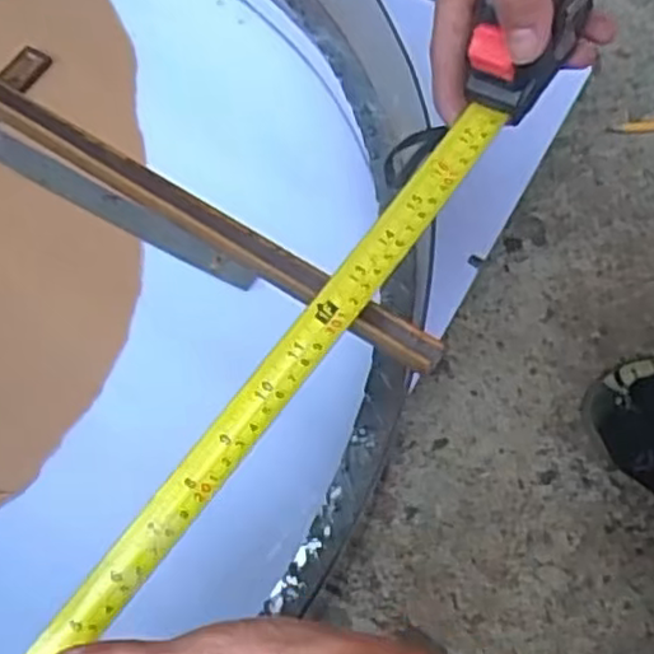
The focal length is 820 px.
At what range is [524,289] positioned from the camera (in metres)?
0.66

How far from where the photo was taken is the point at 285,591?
47.5cm

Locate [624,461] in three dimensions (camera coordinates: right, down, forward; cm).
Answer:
(20.7, 9.4, 57.5)

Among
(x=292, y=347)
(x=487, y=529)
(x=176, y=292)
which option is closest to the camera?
(x=292, y=347)

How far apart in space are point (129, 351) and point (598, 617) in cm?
38.3

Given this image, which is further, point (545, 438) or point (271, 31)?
point (271, 31)

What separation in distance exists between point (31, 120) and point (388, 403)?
0.918ft

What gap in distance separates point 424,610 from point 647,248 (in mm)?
345

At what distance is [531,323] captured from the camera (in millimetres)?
646

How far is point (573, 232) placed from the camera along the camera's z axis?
0.68 m

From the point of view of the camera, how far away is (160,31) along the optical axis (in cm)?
77.6

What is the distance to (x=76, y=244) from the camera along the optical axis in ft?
2.19

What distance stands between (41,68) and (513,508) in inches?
21.20

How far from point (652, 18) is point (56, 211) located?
1.892 feet

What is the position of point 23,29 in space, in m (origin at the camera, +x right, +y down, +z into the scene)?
(-0.272, -0.266, 0.736)

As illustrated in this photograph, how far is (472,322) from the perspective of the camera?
2.113ft

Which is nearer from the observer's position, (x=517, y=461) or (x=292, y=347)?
(x=292, y=347)

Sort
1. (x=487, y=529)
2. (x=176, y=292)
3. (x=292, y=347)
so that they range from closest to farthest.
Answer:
1. (x=292, y=347)
2. (x=487, y=529)
3. (x=176, y=292)

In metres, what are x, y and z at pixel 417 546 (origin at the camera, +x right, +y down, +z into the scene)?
(0.063, 0.153, 0.571)

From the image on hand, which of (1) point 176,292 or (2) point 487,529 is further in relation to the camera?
(1) point 176,292

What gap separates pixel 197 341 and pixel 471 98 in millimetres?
291

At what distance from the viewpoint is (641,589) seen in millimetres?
560

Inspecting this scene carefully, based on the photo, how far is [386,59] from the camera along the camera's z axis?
22.98 inches
